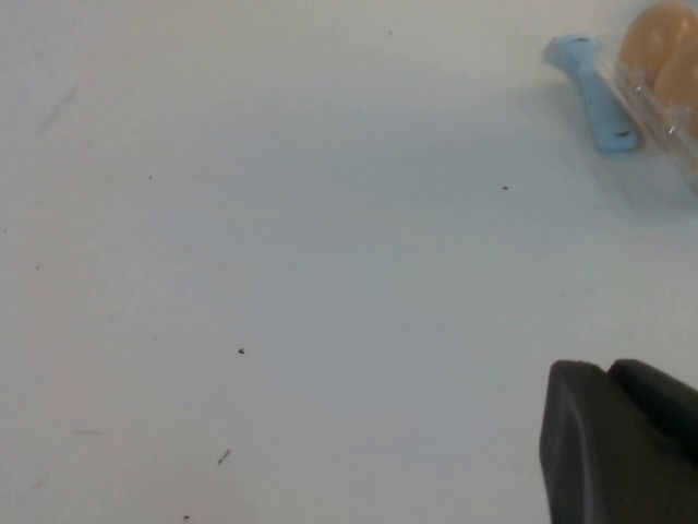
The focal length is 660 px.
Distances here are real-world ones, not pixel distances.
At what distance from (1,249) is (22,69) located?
0.18 meters

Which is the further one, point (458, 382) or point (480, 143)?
point (480, 143)

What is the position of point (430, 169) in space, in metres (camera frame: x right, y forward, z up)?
(0.042, 0.357, 0.053)

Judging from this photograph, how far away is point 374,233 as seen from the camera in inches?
12.90

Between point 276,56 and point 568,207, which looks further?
point 276,56

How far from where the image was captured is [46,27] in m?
0.50

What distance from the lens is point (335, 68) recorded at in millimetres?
438

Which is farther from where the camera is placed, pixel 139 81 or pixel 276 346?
pixel 139 81

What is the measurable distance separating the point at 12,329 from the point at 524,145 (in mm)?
275

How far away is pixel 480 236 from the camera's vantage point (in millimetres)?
319

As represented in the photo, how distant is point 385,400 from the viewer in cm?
26.4

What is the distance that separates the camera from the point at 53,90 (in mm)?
440

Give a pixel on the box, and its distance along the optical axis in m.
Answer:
[682,131], 0.333 m

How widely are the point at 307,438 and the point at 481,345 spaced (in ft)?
0.27

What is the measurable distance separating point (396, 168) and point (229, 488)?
0.19m

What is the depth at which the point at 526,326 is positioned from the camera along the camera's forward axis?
0.28 metres

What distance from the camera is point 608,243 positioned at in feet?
1.02

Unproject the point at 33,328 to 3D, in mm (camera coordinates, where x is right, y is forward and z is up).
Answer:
(-147, 308, -27)
